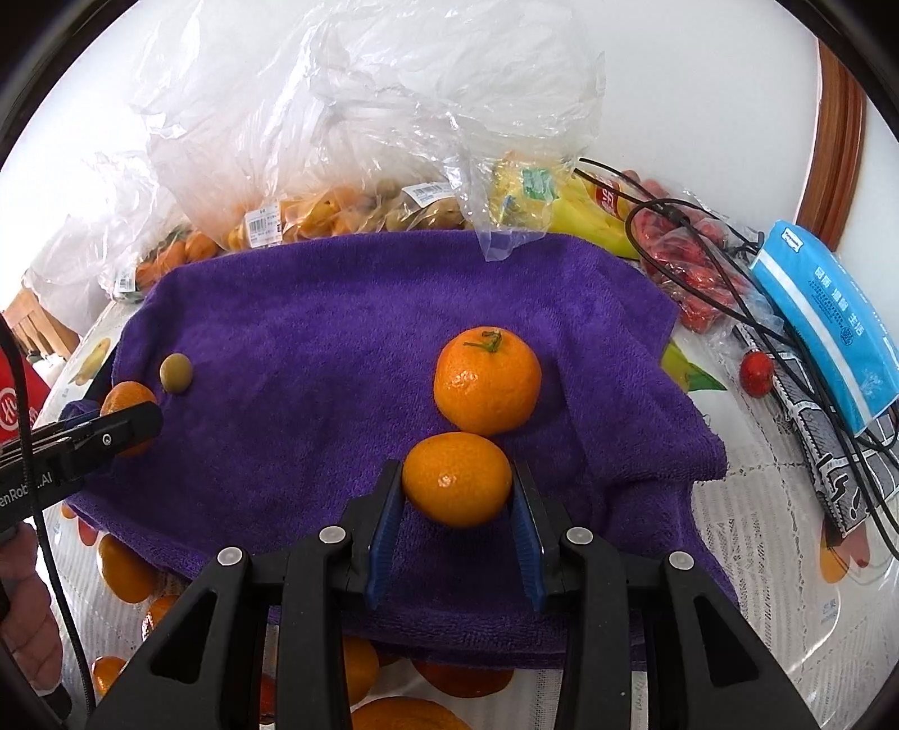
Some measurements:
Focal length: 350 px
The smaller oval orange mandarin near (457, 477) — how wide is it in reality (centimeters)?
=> 3.5 cm
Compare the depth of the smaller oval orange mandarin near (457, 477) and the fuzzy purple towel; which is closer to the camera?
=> the smaller oval orange mandarin
